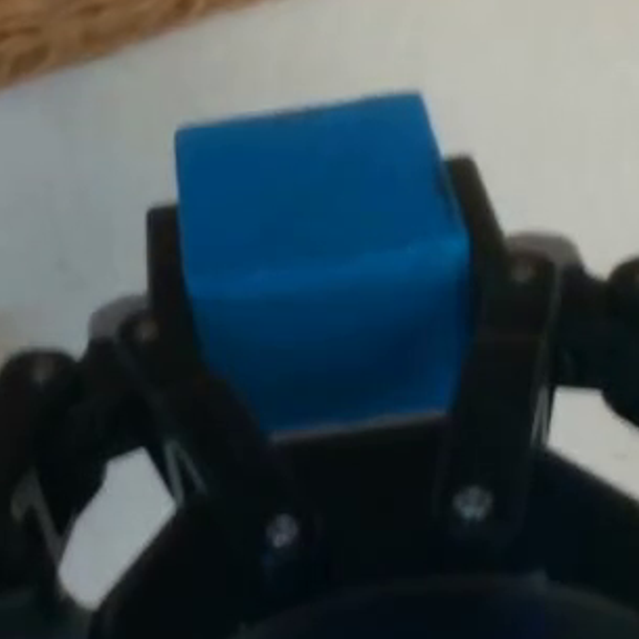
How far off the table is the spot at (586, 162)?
about 0.0 centimetres
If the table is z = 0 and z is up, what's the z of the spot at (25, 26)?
about 5.3 centimetres
